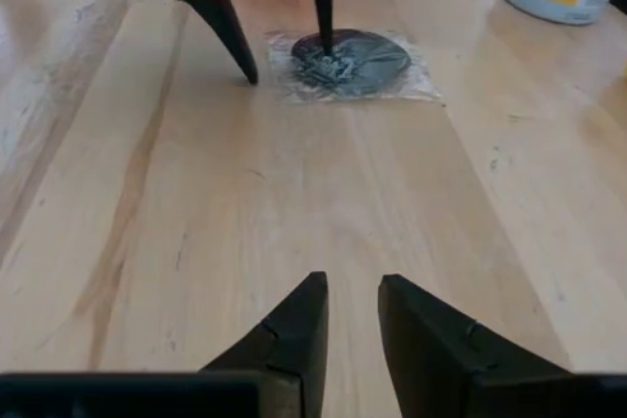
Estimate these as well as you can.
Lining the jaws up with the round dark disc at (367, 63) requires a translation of 32 millimeters to the right and 54 millimeters up.
